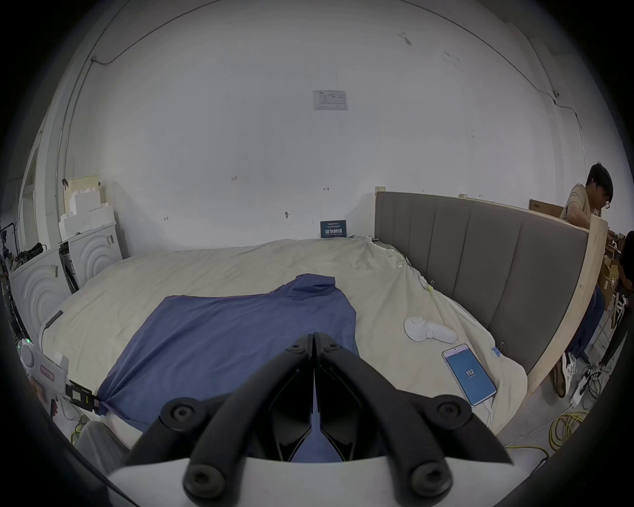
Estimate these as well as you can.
In this picture, how far from the camera is the surface at (275,127) (cm)? 102.6cm
The surface at (297,92) vs the surface at (376,263): is the first one farther from the camera? Write 1 for yes and 0 for no. 1
Ranking the surface at (378,104) and the surface at (478,264) by distance from the camera, which comes out farther? The surface at (378,104)
dist the surface at (275,127) to the surface at (330,129) (cm)? 35.9cm
I'd like the distance from the camera to the surface at (330,129). (Unit: cm) 105.6cm
